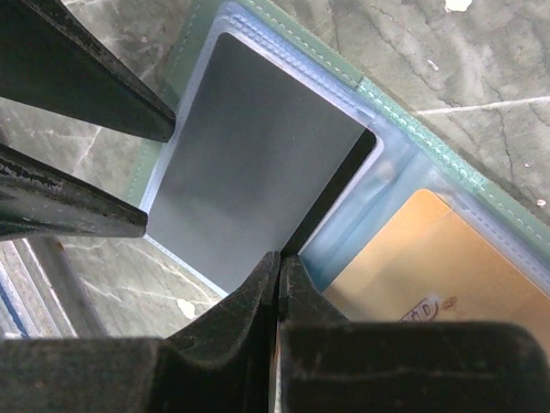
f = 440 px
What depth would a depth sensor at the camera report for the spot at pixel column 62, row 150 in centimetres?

21.4 cm

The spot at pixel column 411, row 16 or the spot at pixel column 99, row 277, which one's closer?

the spot at pixel column 411, row 16

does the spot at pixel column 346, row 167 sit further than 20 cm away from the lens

no

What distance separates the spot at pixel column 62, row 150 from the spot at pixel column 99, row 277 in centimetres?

6.7 cm

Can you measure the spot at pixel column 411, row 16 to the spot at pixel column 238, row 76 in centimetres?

5.6 cm

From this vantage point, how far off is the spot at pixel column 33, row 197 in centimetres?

10.3 cm

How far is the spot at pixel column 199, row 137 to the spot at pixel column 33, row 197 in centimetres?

6.1 cm

